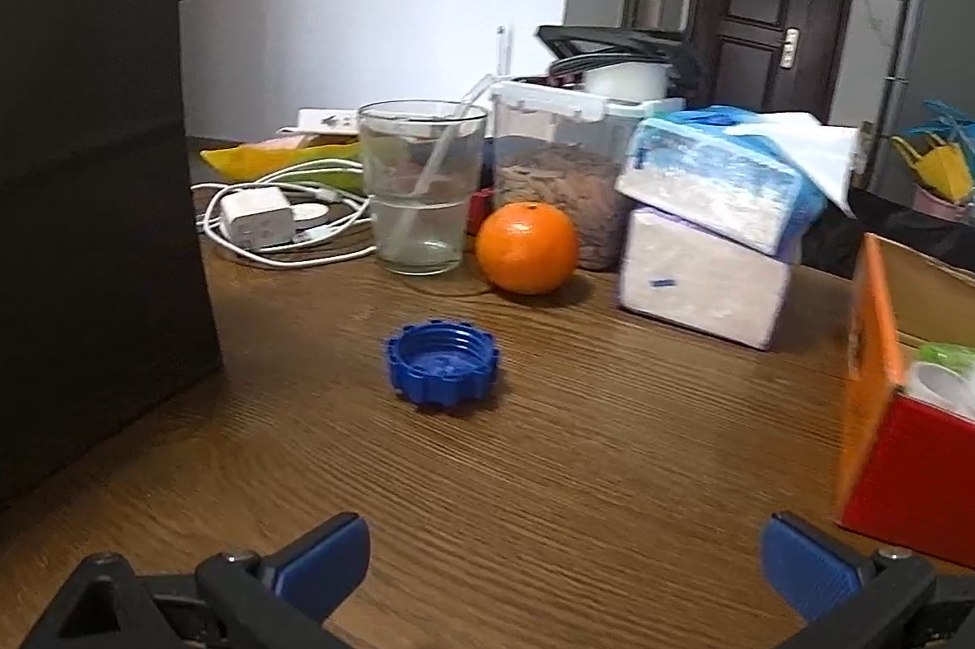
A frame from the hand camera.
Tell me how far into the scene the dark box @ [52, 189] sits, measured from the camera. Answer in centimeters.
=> 17.1 cm.
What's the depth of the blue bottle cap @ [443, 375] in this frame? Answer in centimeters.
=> 27.0 cm.
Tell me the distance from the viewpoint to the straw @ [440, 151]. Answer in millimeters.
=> 357 mm.
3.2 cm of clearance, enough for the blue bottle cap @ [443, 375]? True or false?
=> False.
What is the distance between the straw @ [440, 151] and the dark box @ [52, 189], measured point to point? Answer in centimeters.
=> 23.2 cm.
